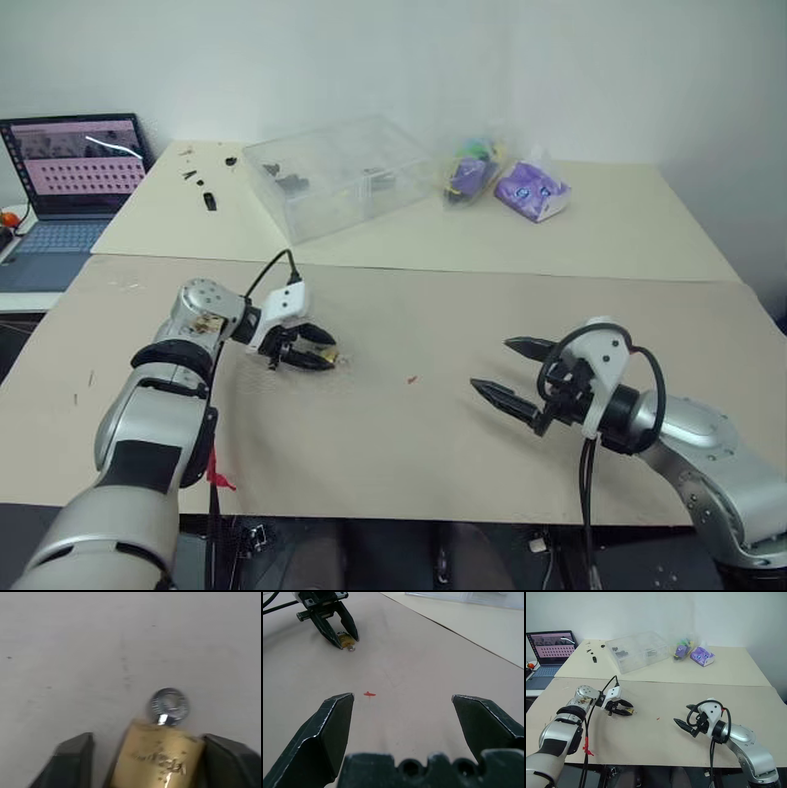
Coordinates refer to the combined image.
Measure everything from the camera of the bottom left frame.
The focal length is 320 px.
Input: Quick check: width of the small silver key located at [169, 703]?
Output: 0.5 inches
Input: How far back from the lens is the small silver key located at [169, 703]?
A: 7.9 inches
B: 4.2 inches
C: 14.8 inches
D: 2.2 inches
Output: B
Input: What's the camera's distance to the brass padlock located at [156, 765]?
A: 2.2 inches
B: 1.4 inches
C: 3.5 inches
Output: C
